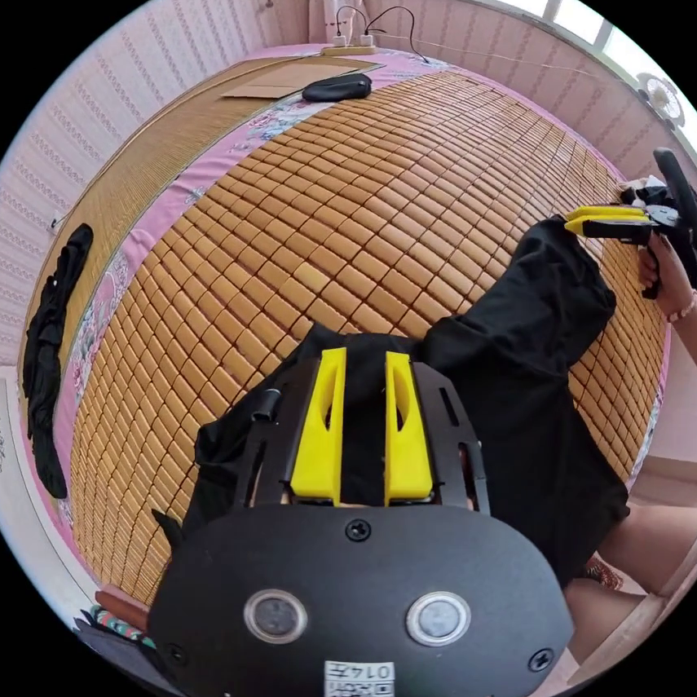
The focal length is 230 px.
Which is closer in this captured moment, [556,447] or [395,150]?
[556,447]

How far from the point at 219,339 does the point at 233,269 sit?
0.290 ft

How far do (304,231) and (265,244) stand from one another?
51 mm

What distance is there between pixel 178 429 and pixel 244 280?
19.8cm

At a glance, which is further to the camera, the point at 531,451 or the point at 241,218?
the point at 241,218

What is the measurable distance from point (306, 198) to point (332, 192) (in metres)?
0.035

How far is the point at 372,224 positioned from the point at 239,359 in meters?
0.217

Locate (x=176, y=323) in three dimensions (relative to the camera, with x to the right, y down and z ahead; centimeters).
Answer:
(-22.4, -3.3, 25.2)

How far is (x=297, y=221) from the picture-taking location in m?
0.260

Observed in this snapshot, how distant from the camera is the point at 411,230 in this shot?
9.65 inches

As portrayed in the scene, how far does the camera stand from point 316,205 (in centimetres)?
26.2

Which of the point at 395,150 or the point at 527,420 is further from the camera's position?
the point at 395,150

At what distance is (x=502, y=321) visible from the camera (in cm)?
20.5

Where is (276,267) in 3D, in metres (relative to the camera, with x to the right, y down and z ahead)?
(-0.084, -0.093, 0.251)

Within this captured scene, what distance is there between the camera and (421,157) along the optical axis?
26.5 cm

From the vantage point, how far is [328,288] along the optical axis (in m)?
0.241

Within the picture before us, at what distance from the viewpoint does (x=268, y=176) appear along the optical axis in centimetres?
28.1

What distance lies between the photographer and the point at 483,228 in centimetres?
23.9

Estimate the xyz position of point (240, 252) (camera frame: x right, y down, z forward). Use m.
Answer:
(-0.140, -0.121, 0.261)

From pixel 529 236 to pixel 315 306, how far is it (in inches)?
11.56

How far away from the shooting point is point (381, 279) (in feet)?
0.782
